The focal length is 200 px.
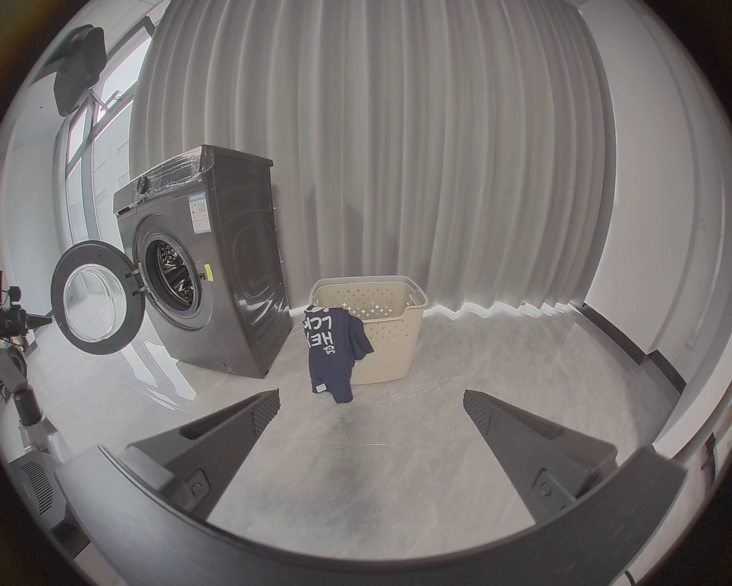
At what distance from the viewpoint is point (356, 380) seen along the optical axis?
707mm

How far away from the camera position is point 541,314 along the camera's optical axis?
1.15 metres

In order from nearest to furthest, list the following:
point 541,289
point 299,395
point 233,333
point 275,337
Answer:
point 233,333
point 299,395
point 275,337
point 541,289

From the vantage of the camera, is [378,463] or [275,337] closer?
[378,463]

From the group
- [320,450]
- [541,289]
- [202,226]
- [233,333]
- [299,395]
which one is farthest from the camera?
[541,289]

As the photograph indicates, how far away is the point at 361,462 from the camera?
0.47m

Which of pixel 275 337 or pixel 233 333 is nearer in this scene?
pixel 233 333

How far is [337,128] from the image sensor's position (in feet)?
2.56

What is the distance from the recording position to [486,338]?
3.144 ft

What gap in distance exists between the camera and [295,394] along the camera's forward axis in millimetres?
677

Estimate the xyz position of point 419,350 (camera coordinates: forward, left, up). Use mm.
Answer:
(904, -254, -274)

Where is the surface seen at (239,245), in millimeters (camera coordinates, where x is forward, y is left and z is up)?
(562, 410, 151)

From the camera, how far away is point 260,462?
1.417 ft

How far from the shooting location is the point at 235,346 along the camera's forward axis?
2.055 ft

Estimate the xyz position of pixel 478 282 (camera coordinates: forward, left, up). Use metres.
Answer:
(1.128, -0.695, 0.065)

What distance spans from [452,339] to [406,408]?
48.2 cm

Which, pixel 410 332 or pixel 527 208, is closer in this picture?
pixel 410 332

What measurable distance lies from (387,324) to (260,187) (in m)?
0.69

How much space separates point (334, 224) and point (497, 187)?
2.972 ft

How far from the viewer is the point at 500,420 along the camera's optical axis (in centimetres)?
6.7

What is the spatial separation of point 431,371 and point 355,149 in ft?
3.48

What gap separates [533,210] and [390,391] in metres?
1.25

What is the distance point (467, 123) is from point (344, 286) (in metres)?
1.00
